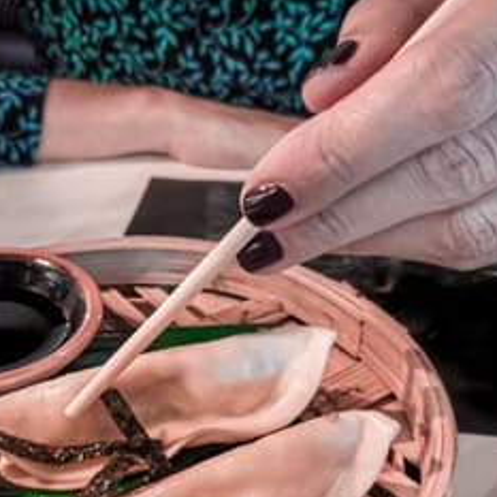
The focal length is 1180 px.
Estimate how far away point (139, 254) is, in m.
0.328
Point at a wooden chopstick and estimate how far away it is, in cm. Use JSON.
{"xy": [163, 314], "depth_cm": 26.2}
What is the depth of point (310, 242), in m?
0.261
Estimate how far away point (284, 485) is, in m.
0.261
